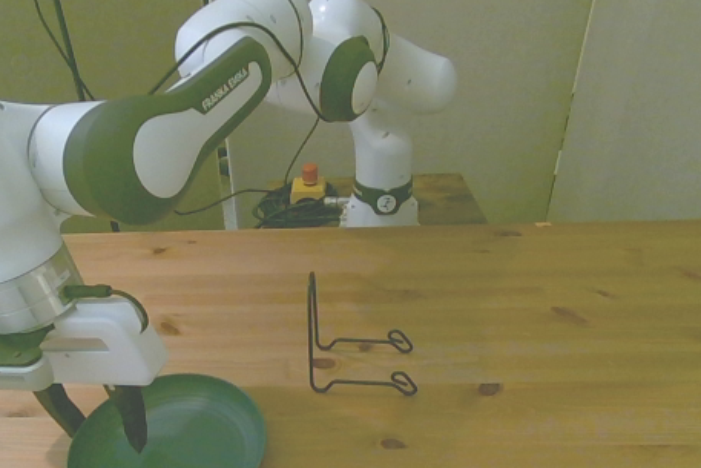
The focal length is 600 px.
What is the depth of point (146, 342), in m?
0.507
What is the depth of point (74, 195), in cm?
46.8
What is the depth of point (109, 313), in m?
0.486
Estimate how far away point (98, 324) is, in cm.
48.6
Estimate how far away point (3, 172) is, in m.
0.443
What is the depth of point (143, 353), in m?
0.503
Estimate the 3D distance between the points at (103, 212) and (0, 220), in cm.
7.4
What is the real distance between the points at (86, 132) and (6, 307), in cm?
15.5
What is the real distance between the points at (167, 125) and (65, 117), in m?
0.083
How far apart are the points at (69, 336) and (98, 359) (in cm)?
3.2
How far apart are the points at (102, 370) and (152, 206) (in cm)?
15.9
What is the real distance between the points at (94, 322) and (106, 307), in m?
0.016
